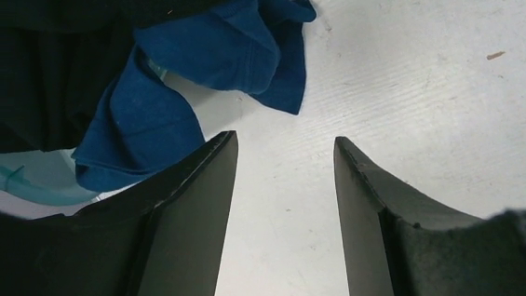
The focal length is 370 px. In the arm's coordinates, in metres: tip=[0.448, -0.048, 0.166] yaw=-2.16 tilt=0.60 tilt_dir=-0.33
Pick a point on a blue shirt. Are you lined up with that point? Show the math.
Blue shirt: pixel (214, 51)
Going straight down, the gripper lands at: (325, 65)
Offset right in the picture ≈ -0.058 m
Offset up in the picture ≈ 0.022 m
Picture right, in the arm's axes = (cos(yaw), sin(yaw)) = (cos(-2.16), sin(-2.16)) = (-0.556, -0.831)
Picture up, in the arm's axes = (-sin(yaw), cos(yaw)) = (0.831, -0.556)
Move = offset right × picture right + offset up × picture up = -0.058 × (-0.556, -0.831) + 0.022 × (0.831, -0.556) = (0.051, 0.036) m
Goal = tip + move = (0.448, -0.048) + (0.051, 0.036) = (0.499, -0.012) m
Length of the move = √(0.051² + 0.036²) = 0.062 m
Lined up (within 0.02 m)? 0.062 ≥ 0.02, so no
